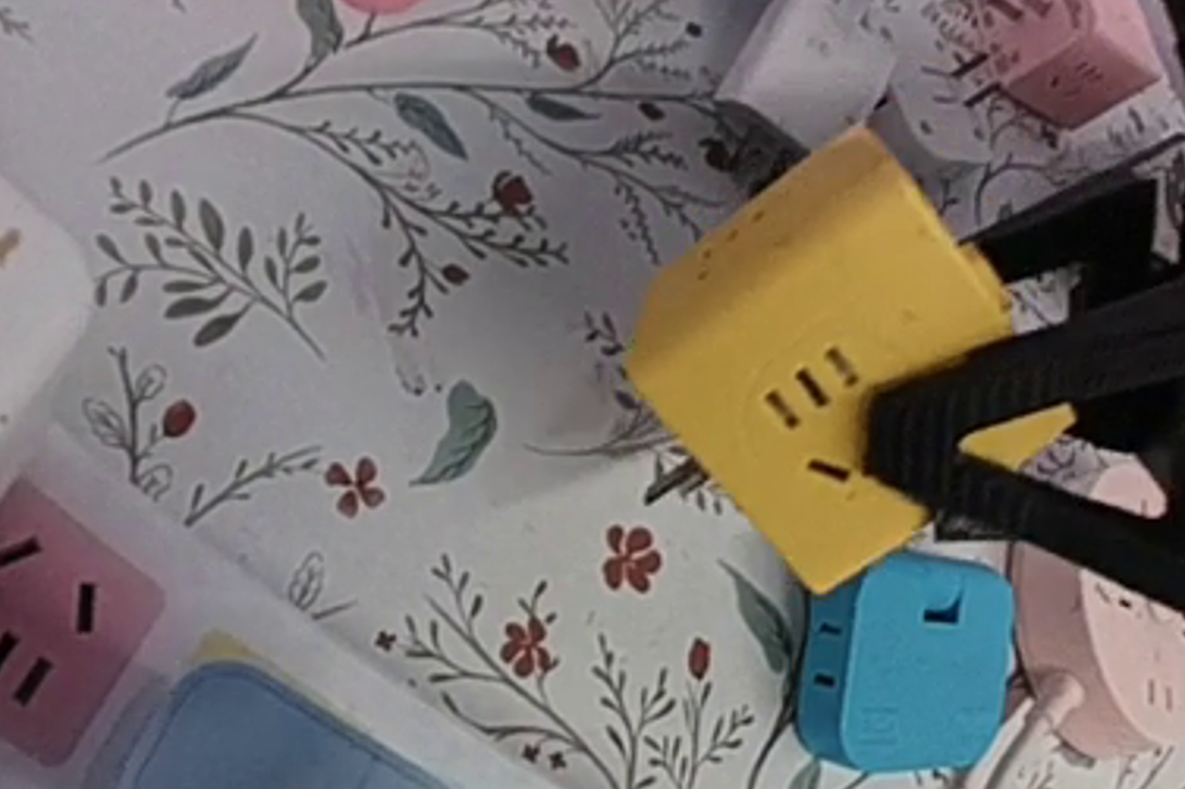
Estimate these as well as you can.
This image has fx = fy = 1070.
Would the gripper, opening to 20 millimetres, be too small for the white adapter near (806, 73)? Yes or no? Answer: yes
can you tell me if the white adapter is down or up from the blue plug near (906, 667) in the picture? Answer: up
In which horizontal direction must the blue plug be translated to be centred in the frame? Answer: left
